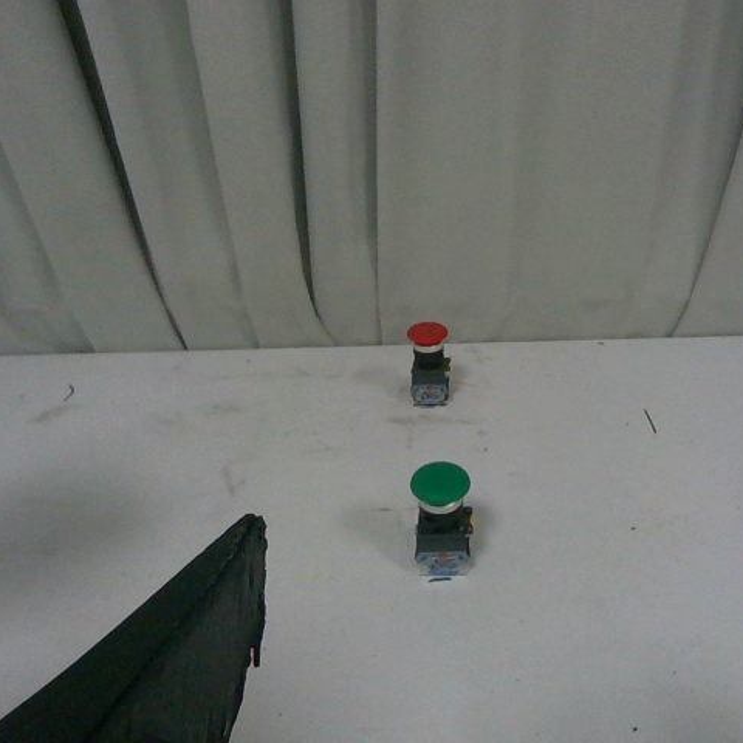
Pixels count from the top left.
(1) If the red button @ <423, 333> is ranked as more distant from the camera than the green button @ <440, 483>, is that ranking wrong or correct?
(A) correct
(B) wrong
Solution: A
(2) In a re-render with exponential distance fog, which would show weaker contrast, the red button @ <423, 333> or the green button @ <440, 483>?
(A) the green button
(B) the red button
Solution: B
